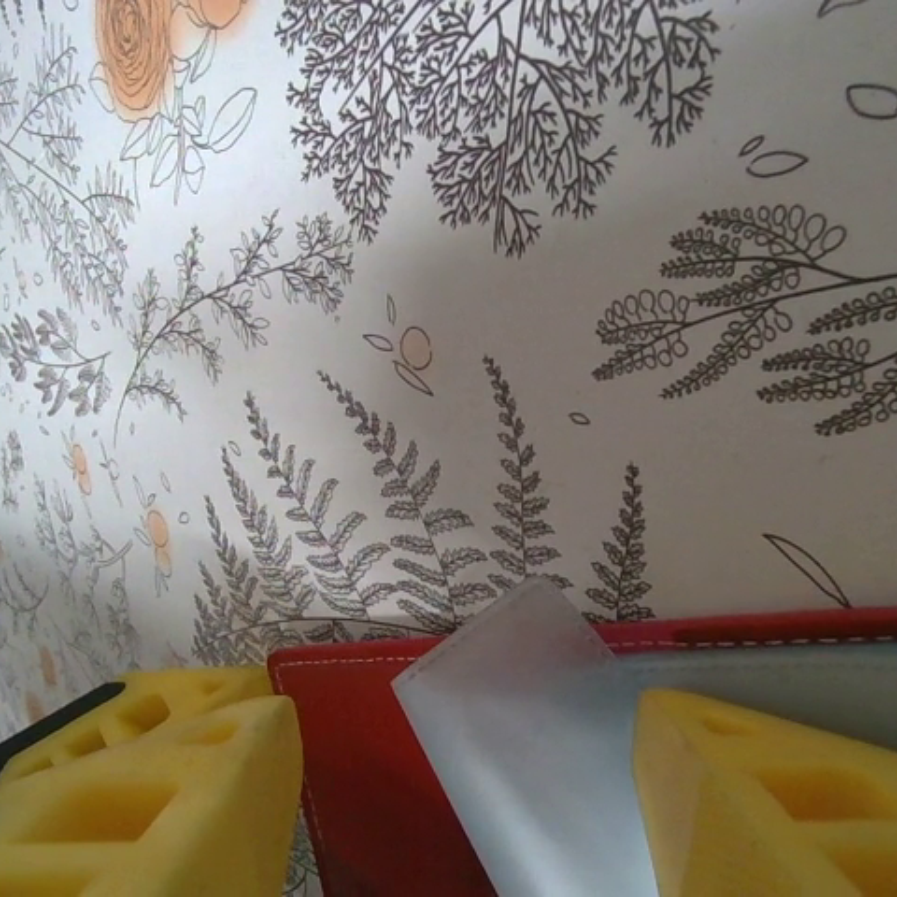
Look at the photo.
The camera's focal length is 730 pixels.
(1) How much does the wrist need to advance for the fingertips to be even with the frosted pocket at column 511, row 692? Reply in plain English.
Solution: In the gripper's forward direction, the gap from the tips to the frosted pocket at column 511, row 692 measures 1.8 cm.
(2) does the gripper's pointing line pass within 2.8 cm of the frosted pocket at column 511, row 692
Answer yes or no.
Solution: Yes
